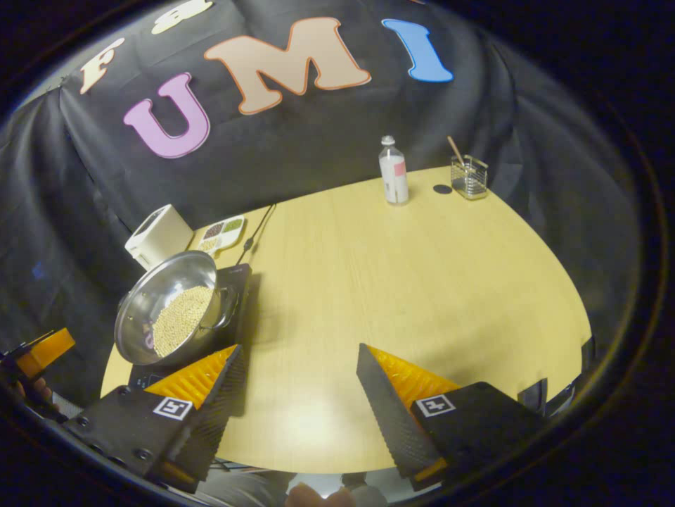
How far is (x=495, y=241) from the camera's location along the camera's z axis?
411 millimetres

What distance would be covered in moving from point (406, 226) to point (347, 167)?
1.004ft

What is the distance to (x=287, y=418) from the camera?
0.786 feet

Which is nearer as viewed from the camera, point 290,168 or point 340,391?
point 340,391

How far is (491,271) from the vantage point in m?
0.362

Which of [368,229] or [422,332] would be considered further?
[368,229]

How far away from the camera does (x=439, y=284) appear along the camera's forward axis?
0.375 metres

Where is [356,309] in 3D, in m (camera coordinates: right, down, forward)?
(0.035, 0.107, 0.375)

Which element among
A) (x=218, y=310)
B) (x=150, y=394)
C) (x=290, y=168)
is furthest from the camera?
(x=290, y=168)

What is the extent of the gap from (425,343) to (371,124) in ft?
2.075

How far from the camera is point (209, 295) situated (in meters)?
0.368

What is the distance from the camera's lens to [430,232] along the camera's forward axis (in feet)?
1.564

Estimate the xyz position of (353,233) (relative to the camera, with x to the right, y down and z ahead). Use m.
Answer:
(0.038, -0.053, 0.530)

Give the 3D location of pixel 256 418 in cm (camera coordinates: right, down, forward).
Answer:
(-10.8, 28.5, 24.0)

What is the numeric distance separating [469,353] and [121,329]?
1.957ft

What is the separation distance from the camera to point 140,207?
551mm

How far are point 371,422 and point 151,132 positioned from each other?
35.21 inches

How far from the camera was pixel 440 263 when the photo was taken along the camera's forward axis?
16.12 inches

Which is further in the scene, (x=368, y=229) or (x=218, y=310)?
(x=368, y=229)

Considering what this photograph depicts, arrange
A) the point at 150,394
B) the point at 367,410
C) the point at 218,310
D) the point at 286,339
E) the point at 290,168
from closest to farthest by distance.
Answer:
the point at 150,394 < the point at 367,410 < the point at 218,310 < the point at 286,339 < the point at 290,168

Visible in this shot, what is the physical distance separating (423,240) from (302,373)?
37.4cm

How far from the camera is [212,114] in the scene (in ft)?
1.469

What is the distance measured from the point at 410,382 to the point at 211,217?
31.01 inches
